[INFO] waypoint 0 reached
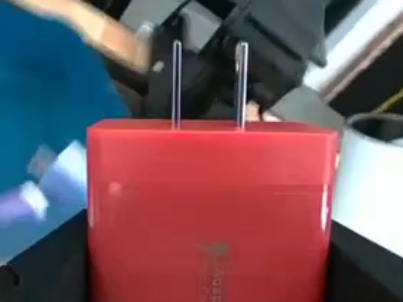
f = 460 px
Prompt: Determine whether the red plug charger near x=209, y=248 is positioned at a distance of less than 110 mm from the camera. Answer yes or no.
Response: Yes.

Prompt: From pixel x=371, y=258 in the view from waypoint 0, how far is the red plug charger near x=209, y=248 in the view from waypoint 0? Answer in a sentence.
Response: My estimate is 29 mm.

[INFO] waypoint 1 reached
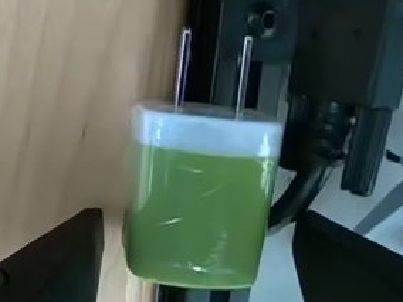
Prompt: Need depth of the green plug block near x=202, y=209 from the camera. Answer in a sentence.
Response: That's 88 mm.

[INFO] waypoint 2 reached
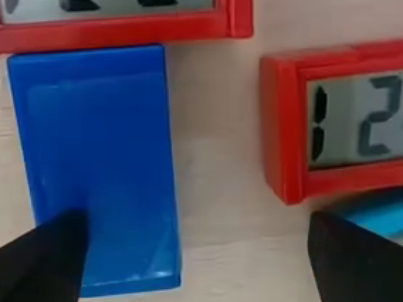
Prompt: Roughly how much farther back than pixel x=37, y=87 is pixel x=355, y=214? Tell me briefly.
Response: By about 29 mm.

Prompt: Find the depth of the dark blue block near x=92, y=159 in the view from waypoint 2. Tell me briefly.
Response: 99 mm or so.

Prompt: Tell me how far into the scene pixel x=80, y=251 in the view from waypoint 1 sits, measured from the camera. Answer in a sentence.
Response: The depth is 83 mm.

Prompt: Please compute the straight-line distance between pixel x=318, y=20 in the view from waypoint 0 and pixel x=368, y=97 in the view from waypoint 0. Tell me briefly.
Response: Close to 3343 mm.

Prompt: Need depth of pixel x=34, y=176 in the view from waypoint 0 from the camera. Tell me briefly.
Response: Somewhere near 331 mm.

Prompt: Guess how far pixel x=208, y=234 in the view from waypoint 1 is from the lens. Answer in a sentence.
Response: Its depth is about 89 mm.

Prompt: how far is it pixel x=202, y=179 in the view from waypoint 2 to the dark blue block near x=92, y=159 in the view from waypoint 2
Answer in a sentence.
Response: It comes to 34 mm.

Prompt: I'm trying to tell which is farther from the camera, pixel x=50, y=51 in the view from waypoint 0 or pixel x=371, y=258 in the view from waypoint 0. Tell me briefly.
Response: pixel x=50, y=51 in the view from waypoint 0

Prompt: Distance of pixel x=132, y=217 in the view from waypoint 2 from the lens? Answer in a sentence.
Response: I'd estimate 104 mm.

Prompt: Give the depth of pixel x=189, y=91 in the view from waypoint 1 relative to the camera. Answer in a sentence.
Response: It's roughly 111 mm from the lens.

